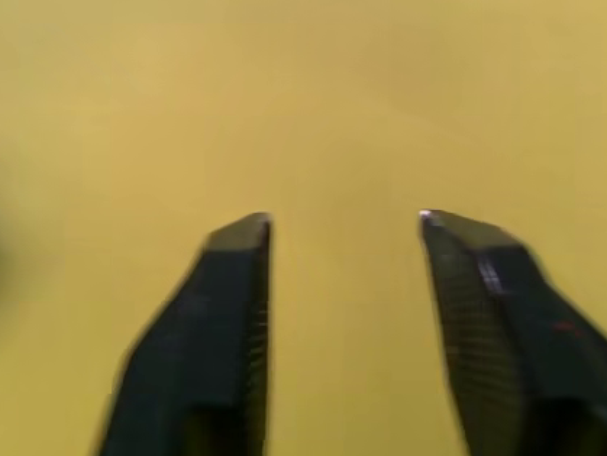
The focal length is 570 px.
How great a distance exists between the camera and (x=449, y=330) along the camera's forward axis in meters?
0.088

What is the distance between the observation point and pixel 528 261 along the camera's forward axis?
7.5 cm

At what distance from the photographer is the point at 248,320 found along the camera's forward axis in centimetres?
6.8

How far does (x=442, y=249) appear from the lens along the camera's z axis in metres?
0.090

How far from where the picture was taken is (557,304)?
2.70 inches

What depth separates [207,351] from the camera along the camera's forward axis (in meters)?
0.065

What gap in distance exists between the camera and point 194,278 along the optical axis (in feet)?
0.244
